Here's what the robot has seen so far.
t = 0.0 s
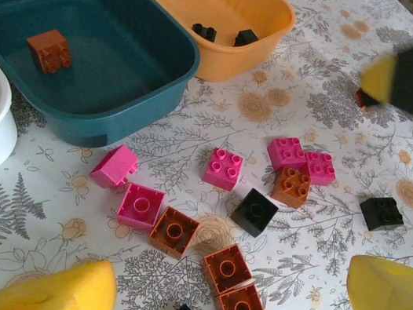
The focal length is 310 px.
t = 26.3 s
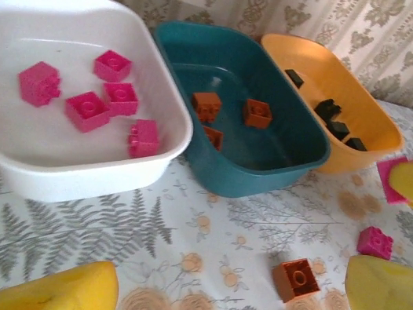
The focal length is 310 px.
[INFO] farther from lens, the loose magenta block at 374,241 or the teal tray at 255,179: the loose magenta block
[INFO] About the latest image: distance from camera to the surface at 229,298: 26.2cm
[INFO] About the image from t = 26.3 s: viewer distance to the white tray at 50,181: 22.4cm
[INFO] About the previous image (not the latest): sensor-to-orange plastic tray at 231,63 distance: 34.9cm
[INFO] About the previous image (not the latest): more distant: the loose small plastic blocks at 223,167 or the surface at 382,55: the surface at 382,55
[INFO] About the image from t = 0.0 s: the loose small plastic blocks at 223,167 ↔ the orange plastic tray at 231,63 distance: 12.7cm
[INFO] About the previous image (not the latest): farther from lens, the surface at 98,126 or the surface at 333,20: the surface at 333,20
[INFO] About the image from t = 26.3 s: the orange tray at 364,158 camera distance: 37.7cm
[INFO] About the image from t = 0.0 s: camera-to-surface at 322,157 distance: 33.0cm
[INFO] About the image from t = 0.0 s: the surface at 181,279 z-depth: 25.6cm
